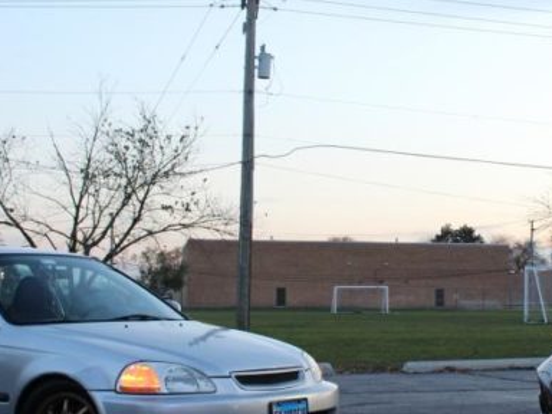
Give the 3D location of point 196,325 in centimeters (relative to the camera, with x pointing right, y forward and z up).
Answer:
(-53, 803, -80)

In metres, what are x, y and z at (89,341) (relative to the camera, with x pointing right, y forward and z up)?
(-1.08, 7.13, -0.79)

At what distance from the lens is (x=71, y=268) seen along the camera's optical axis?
8.29 metres

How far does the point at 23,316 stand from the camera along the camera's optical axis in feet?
24.9

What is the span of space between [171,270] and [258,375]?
209 feet

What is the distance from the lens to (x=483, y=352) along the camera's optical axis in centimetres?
1919

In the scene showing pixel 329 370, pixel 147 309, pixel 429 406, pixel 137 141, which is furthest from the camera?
pixel 137 141

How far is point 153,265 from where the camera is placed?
175 ft

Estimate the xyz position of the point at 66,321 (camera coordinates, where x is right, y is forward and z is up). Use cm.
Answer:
(-130, 764, -72)

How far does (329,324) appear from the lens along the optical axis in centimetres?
4126

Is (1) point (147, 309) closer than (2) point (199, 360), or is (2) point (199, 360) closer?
(2) point (199, 360)

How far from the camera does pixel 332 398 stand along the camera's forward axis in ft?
24.2

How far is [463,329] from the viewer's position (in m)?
32.2

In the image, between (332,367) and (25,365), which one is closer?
(25,365)

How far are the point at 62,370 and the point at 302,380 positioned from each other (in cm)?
144

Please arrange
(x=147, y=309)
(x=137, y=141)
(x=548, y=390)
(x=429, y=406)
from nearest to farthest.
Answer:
1. (x=548, y=390)
2. (x=147, y=309)
3. (x=429, y=406)
4. (x=137, y=141)

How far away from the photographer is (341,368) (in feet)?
55.0

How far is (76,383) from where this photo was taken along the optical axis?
6929 millimetres

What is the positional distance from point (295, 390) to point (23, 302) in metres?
1.86

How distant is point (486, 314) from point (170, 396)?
60.3 meters

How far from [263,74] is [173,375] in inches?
800

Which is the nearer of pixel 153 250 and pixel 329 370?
pixel 329 370

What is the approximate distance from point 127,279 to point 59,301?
3.19 ft
